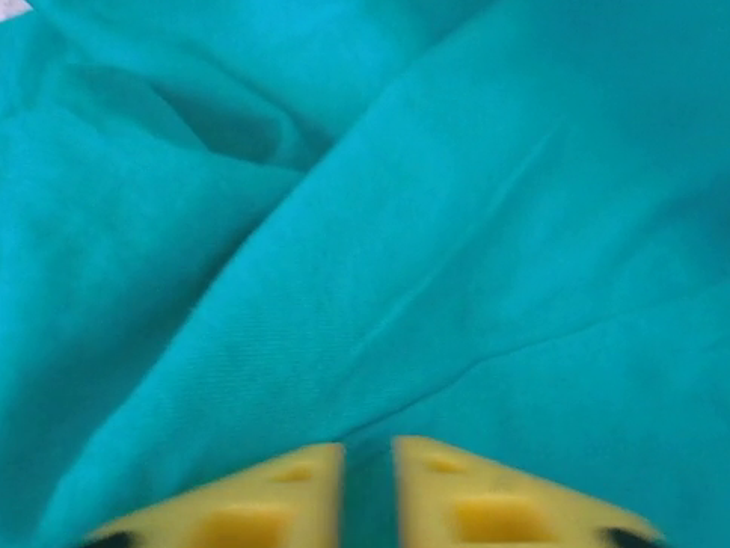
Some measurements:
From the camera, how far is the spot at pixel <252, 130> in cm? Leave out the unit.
15.3
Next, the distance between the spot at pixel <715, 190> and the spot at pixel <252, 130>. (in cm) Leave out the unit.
11.5
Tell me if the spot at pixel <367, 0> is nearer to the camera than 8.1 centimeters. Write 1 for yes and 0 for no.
0
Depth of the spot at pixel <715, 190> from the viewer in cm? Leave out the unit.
13.7
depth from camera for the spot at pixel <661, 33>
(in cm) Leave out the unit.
14.8
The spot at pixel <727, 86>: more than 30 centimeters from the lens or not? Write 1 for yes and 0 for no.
0
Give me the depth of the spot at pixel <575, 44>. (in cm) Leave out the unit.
14.6
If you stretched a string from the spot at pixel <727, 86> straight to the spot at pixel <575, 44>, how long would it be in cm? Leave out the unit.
3.9
